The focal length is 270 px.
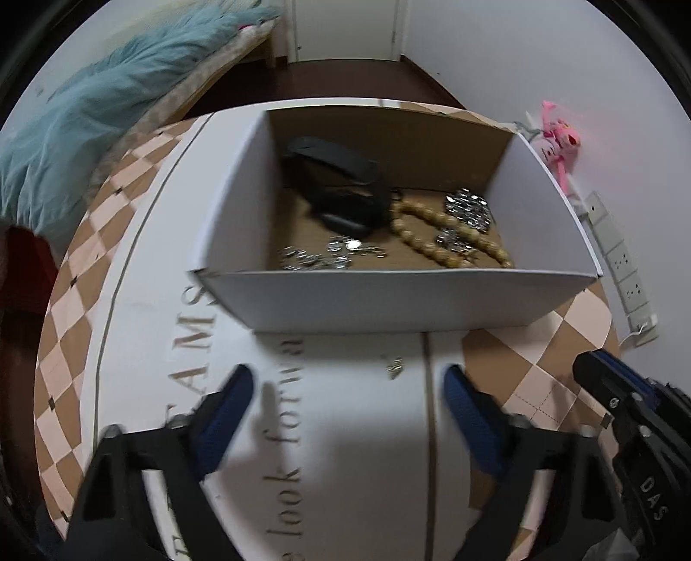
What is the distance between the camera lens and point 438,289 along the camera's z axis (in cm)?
9.3

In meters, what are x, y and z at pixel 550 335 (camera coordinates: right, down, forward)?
(0.143, 0.030, 0.145)

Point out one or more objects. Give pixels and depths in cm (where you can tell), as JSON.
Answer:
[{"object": "wooden bead bracelet", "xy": [449, 246]}, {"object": "power strip", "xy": [622, 268]}, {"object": "black case", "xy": [337, 186]}, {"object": "open cardboard box", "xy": [389, 298], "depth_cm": 9.9}, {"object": "small metal charm", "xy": [394, 366], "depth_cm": 13.8}]

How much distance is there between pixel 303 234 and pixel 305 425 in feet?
0.387

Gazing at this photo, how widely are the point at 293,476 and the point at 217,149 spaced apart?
0.289m

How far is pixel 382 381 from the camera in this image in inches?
5.28

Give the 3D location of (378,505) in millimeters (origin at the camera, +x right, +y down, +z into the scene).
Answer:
(16, 109, 104)

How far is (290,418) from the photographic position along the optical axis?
124 millimetres

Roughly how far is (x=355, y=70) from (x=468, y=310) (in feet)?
6.839

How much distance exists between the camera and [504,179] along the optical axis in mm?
159

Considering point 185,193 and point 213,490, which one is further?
point 185,193

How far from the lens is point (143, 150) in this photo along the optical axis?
0.238 m

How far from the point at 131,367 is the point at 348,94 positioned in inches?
61.66

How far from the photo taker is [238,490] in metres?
0.104

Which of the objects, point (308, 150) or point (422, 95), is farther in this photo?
point (422, 95)

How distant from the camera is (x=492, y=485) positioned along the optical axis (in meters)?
0.105

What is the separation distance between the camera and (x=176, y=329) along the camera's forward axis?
14.1 cm
